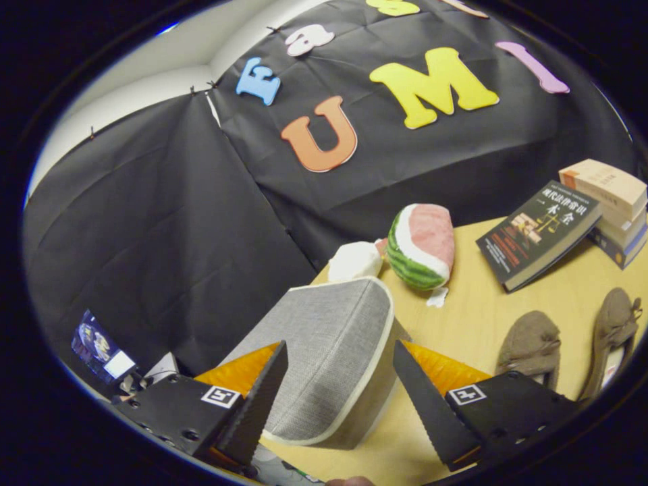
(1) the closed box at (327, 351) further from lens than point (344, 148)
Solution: No
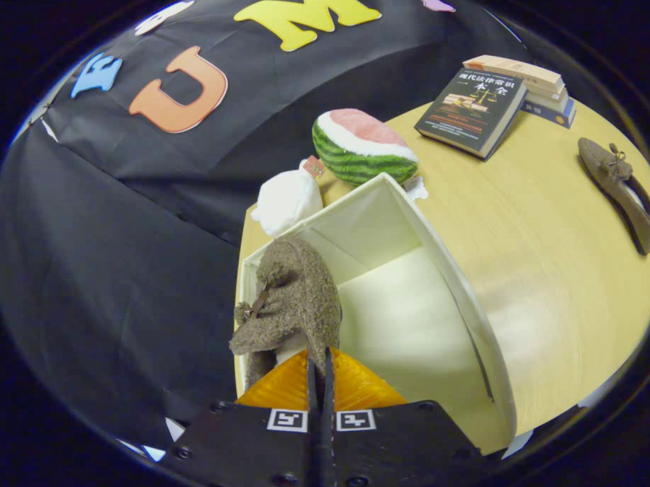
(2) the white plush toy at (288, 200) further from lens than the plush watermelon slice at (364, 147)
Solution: Yes
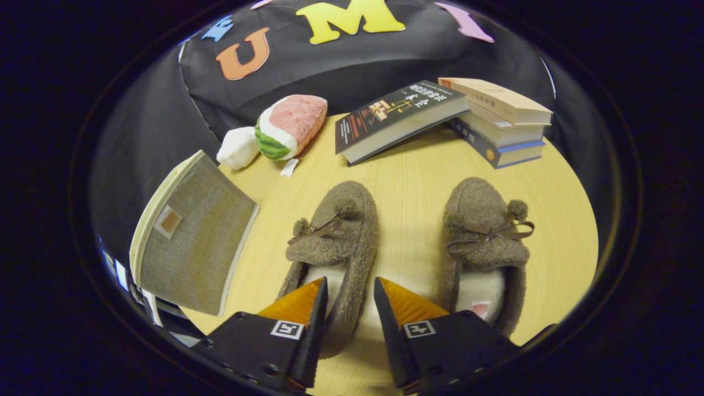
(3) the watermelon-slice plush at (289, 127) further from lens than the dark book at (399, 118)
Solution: Yes
